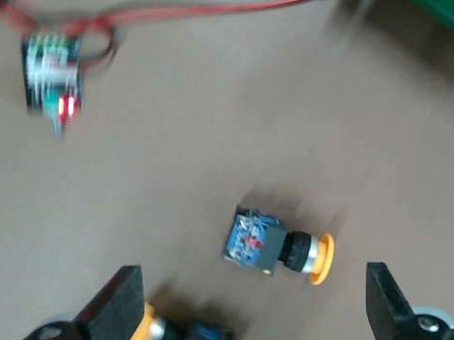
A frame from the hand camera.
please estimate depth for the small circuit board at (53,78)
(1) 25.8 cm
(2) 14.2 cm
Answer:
(1) 25.8 cm
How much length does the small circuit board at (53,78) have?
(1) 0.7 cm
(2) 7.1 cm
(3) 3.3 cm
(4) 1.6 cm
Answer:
(2) 7.1 cm
